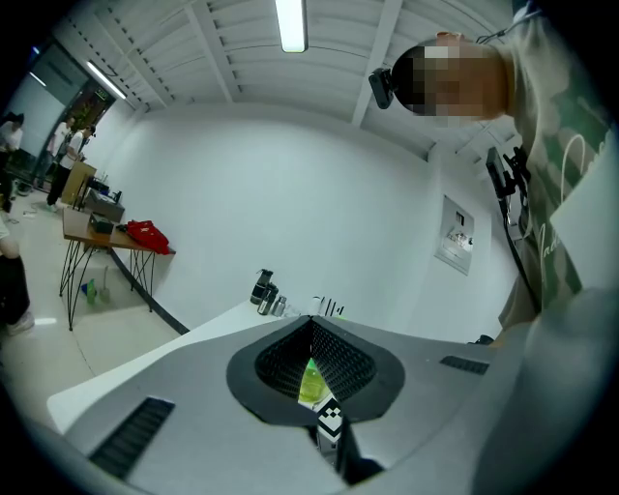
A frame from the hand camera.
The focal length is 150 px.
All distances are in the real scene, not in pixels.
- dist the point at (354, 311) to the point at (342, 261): 416 millimeters.
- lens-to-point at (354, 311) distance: 1080 millimeters.
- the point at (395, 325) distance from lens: 970 millimeters.
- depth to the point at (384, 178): 1219 millimeters.
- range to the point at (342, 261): 1136 millimeters.
